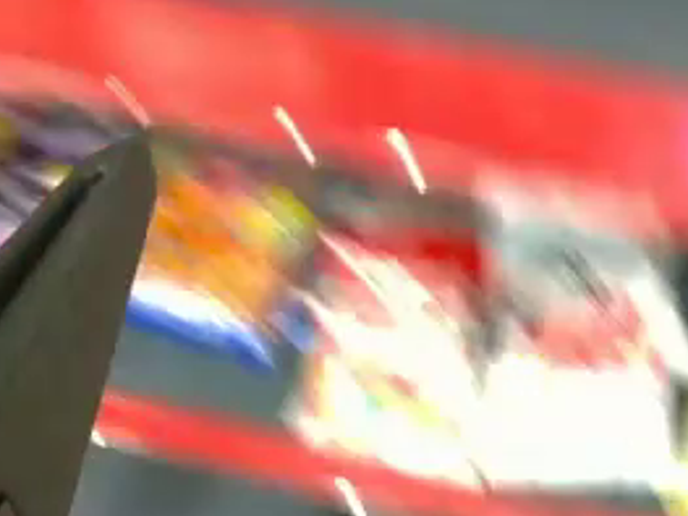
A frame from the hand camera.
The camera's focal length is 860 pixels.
the spot at 438,331 observed depth ... 0.629m
distant one of the spot at 370,498, the spot at 51,27 ... the spot at 370,498
farther target (the spot at 498,166, the spot at 153,386) ... the spot at 153,386
the spot at 210,27 distance to camera ... 0.264m
lens-to-spot at 508,297 distance ... 0.635m
